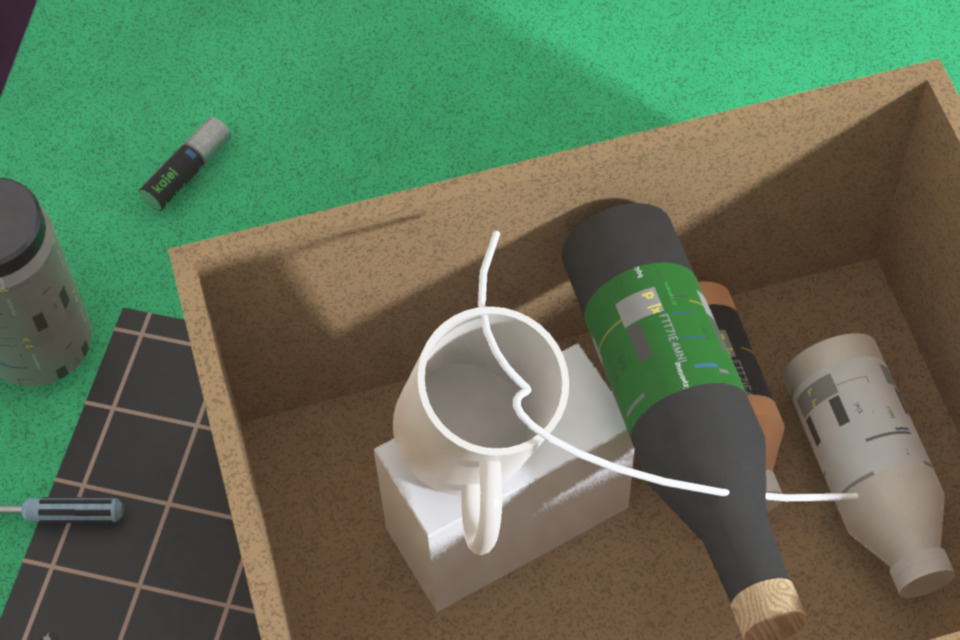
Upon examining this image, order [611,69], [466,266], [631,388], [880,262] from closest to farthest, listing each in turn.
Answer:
[631,388], [466,266], [880,262], [611,69]

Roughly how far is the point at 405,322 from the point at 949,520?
0.31 m

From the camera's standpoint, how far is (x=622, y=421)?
0.94 meters

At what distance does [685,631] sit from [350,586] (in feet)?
0.58

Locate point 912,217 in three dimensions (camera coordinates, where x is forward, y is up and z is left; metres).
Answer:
(1.030, 0.056, -0.234)

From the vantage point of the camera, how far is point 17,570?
3.348 ft

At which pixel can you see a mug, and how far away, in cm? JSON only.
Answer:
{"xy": [478, 411], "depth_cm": 93.3}

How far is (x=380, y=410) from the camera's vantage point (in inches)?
41.76

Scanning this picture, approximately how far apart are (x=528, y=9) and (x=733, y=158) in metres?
0.28

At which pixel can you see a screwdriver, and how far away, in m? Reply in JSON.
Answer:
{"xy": [68, 509], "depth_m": 1.023}

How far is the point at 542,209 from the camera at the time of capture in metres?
0.96

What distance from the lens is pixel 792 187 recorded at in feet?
3.32

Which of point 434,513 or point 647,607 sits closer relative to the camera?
point 434,513

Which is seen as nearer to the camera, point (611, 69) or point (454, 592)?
point (454, 592)

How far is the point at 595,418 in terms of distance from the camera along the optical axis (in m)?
0.95

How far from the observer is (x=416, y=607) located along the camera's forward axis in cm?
100.0

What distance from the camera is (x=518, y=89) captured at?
117.8cm

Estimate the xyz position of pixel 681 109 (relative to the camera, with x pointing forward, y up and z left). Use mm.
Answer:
(1167, 129, -124)

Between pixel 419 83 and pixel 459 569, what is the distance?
0.35 metres
